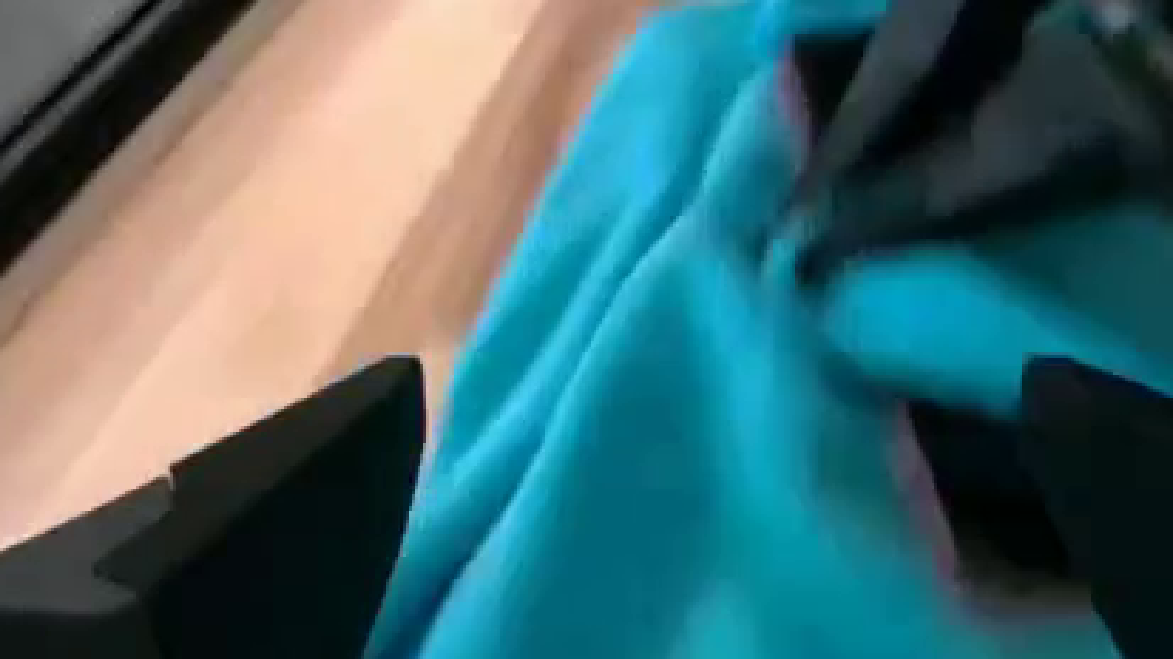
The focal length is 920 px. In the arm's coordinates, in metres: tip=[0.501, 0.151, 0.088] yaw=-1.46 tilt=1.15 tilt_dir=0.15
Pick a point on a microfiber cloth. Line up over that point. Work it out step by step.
Microfiber cloth: pixel (671, 578)
Spot straight below the gripper: (739, 645)
Offset right in the image: about -0.012 m
Offset up in the image: about 0.013 m
Image right, in the arm's axes = (cos(yaw), sin(yaw)) = (cos(-1.46), sin(-1.46)) = (0.111, -0.994)
Image up, in the arm's axes = (-sin(yaw), cos(yaw)) = (0.994, 0.111)
Move = offset right * image right + offset up * image up = -0.012 * (0.111, -0.994) + 0.013 * (0.994, 0.111) = (0.012, 0.013) m
Goal = tip + move = (0.501, 0.151) + (0.012, 0.013) = (0.513, 0.164) m
Length of the move = sqrt(0.012^2 + 0.013^2) = 0.018 m
Lined up already (within 0.02 m)? 0.018 < 0.02, so yes
